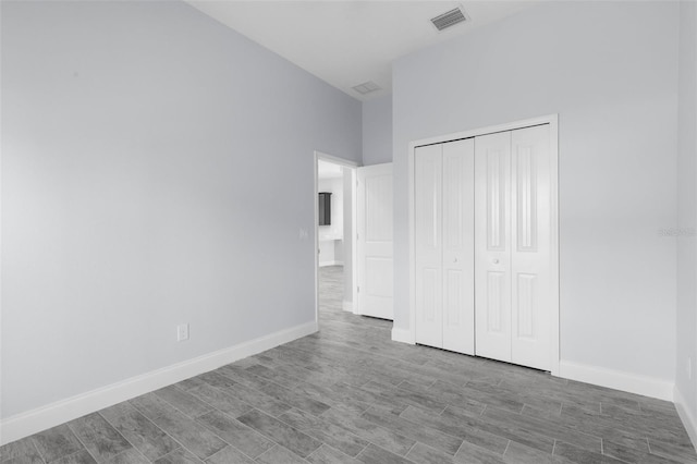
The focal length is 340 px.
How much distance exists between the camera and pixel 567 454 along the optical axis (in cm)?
189

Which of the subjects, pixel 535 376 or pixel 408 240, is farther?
pixel 408 240

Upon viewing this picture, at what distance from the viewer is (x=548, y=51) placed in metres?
2.94

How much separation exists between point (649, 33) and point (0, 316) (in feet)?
15.5

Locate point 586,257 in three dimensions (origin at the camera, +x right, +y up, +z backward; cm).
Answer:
(192, -21, -277)

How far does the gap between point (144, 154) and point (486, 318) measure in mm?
3309

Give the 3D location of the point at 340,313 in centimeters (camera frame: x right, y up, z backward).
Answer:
(-12, -123, -519)

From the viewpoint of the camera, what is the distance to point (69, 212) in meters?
2.29

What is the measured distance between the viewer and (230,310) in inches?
130

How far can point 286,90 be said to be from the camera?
3.91 meters

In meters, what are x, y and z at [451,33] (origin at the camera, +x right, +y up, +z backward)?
(1.01, 1.96, -3.38)

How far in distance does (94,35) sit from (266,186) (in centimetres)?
179

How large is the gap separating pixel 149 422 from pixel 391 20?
3759 millimetres

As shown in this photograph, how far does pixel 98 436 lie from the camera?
212cm

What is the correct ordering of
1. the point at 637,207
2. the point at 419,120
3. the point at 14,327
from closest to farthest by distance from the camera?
the point at 14,327 < the point at 637,207 < the point at 419,120

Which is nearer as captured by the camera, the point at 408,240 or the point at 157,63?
the point at 157,63

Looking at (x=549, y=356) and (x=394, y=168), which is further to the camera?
(x=394, y=168)

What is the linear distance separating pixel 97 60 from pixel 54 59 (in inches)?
9.7

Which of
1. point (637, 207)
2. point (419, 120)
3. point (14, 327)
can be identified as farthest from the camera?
point (419, 120)

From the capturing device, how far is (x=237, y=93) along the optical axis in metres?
3.38

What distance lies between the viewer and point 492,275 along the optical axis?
326 centimetres

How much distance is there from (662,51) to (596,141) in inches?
27.8

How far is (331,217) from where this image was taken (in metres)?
11.7
